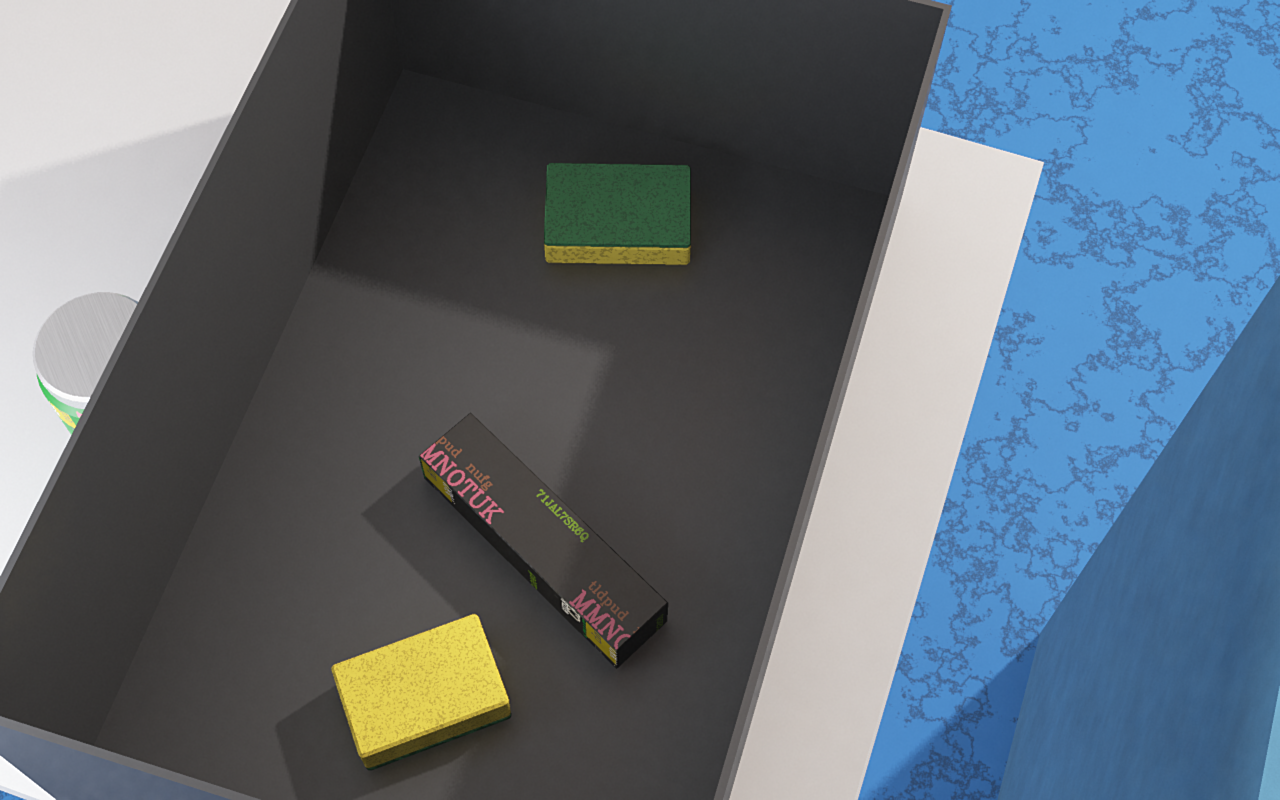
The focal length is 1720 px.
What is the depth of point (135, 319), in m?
0.985
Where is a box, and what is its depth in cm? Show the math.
Position in the image: (544, 540)
Opposite edges: (440, 438), (646, 639)
Apparent size = sqrt((646 - 440)**2 + (639 - 438)**2) = 288 px
True size ~ 19.3 cm
Depth = focal length * true size / apparent size = 1720 * 19.3 / 288 = 115.3 cm
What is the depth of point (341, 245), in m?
1.261
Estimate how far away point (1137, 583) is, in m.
1.543
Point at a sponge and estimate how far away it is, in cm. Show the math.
Position in the image: (617, 213)
Opposite edges: (545, 212), (690, 214)
Apparent size = sqrt((690 - 545)**2 + (214 - 212)**2) = 145 px
True size ~ 10.4 cm
Depth = focal length * true size / apparent size = 1720 * 10.4 / 145 = 123.4 cm
